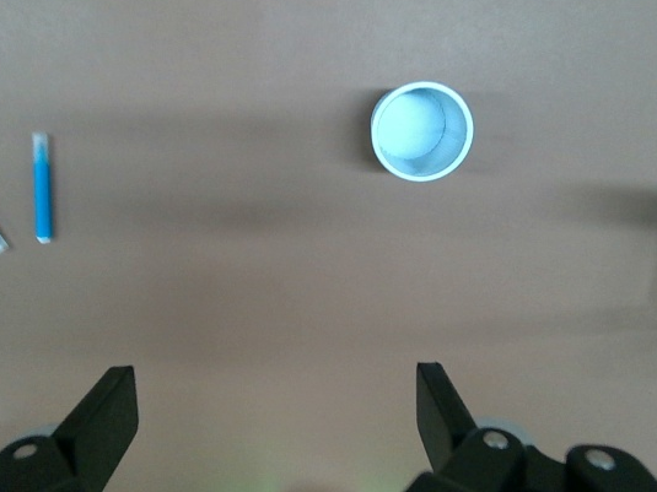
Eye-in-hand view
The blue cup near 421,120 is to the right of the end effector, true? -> yes
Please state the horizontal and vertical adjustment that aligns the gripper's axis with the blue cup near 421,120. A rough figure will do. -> 14 centimetres to the right, 10 centimetres up
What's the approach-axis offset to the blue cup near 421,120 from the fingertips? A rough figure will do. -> 36 centimetres
